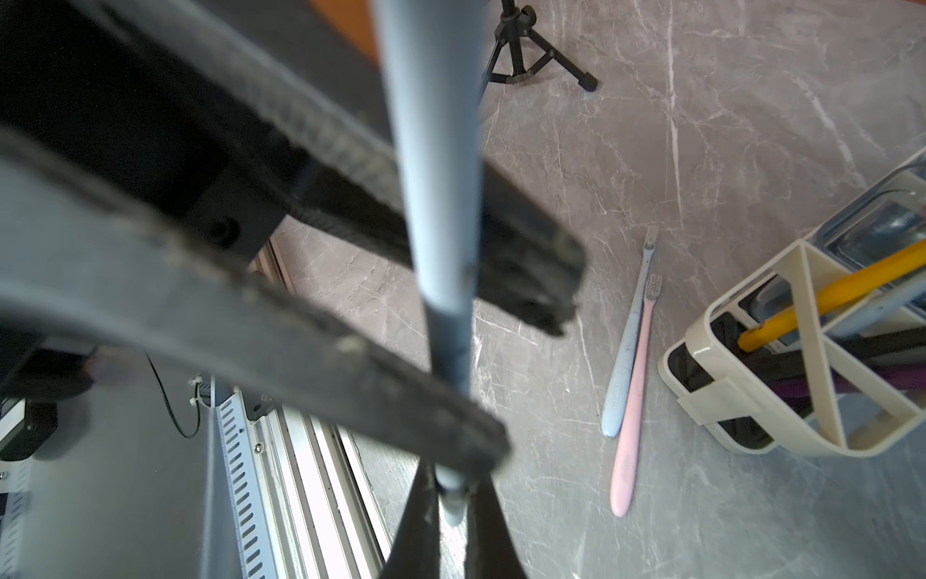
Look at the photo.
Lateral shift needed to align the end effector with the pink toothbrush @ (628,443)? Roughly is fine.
In the left-right direction, the pink toothbrush @ (628,443) is displaced from the claw by 5 in right.
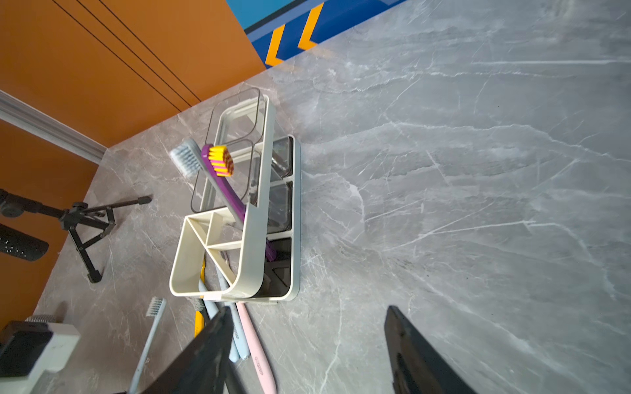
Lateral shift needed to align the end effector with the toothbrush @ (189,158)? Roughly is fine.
In the left-right direction, the toothbrush @ (189,158) is displaced from the claw by 3 in left.
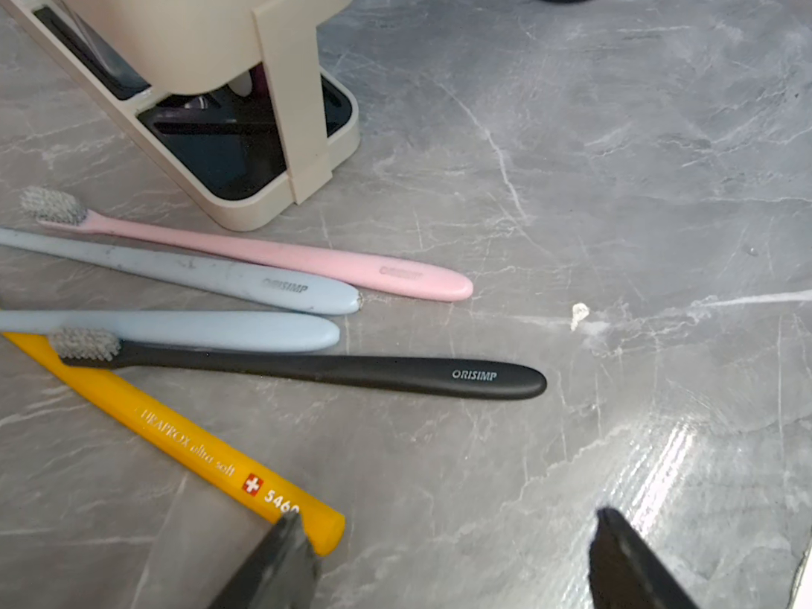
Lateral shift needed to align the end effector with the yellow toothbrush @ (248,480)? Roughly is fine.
In the left-right direction, the yellow toothbrush @ (248,480) is displaced from the claw by 3 in left.
